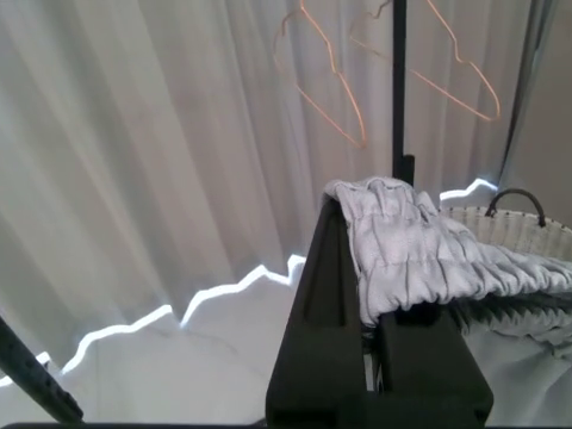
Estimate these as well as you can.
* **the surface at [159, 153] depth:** 1.2 m
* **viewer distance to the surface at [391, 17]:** 1.3 m
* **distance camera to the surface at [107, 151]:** 1.1 m
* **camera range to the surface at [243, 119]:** 1.2 m
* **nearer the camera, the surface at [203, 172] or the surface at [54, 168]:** the surface at [54, 168]
